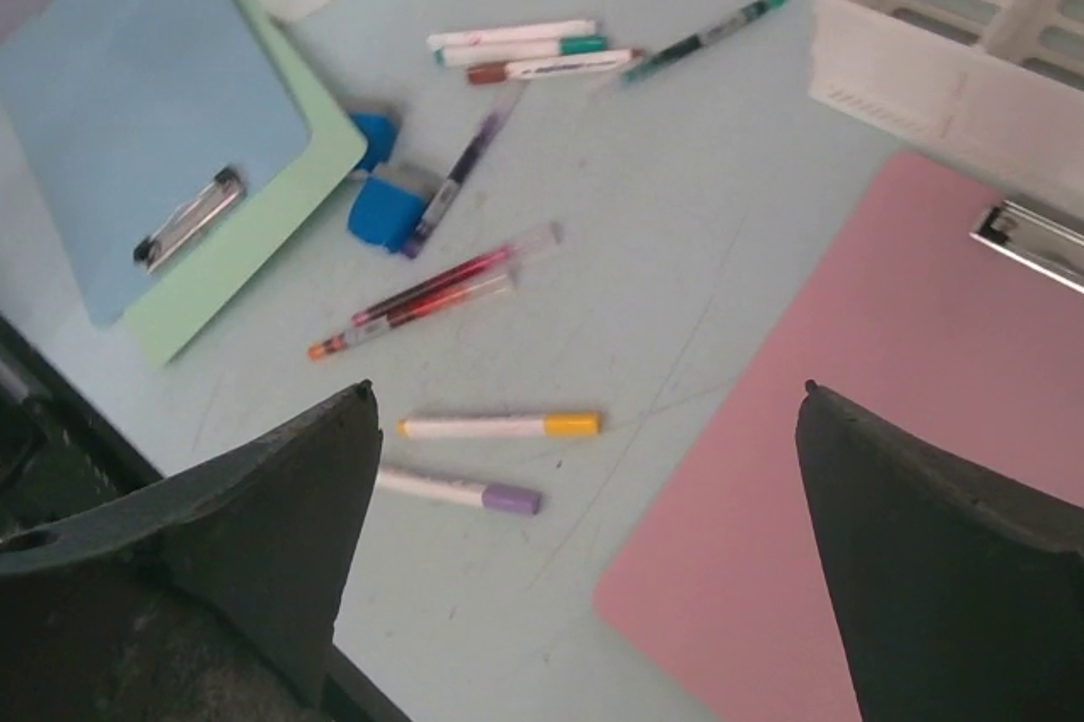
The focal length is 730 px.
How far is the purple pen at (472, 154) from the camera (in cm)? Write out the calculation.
True size ≈ 14.2 cm
Opposite edges: (407, 256), (519, 82)
Size in the image = √((519 − 407)² + (256 − 82)²) = 207 px
Depth = focal length × true size ÷ size in the image = 730 × 14.2 ÷ 207 = 50.1 cm
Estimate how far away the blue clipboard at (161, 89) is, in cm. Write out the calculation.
True size ≈ 22.0 cm
Opposite edges: (43, 195), (243, 16)
Size in the image = √((243 − 43)² + (195 − 16)²) = 268 px
Depth = focal length × true size ÷ size in the image = 730 × 22.0 ÷ 268 = 59.9 cm
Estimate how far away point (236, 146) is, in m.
0.529
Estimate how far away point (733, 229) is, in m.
0.431
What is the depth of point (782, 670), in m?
0.355
